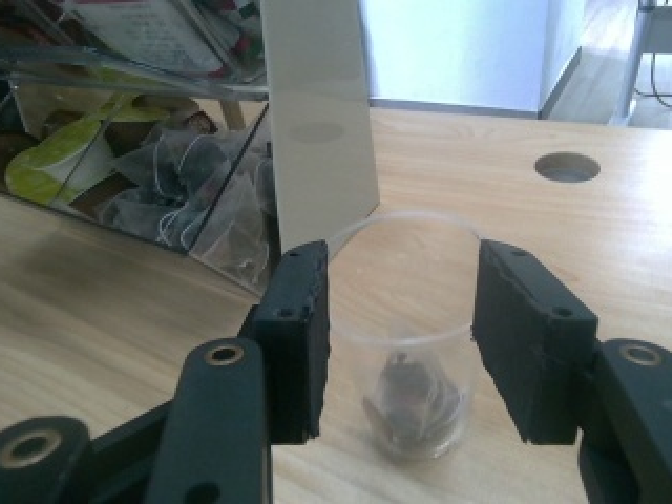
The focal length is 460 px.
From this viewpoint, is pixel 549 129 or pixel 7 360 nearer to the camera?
pixel 7 360

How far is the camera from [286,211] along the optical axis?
0.872ft

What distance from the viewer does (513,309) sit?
3.25 inches

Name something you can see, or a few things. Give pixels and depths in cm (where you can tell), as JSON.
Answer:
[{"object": "dark tea bag", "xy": [414, 400], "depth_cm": 16.9}, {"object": "small clear plastic cup", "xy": [404, 347]}]

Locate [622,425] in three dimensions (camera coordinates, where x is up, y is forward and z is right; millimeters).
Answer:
(-23, 58, 38)

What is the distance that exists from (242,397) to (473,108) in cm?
196.5

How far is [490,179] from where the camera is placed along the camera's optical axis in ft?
1.203

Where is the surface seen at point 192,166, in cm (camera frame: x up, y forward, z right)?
(5.5, 30.1, -9.2)

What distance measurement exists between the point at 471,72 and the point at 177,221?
5.793ft

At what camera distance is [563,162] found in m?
0.369

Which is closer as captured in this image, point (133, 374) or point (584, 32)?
point (133, 374)

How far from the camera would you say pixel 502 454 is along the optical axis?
0.646 ft

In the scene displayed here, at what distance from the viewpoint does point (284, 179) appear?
0.257 metres

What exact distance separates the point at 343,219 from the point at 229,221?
0.332 ft

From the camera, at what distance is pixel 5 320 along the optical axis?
1.091 feet

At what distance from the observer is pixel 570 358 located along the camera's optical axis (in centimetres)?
7.1

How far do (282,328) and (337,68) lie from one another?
0.236m

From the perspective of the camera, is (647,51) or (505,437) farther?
(647,51)
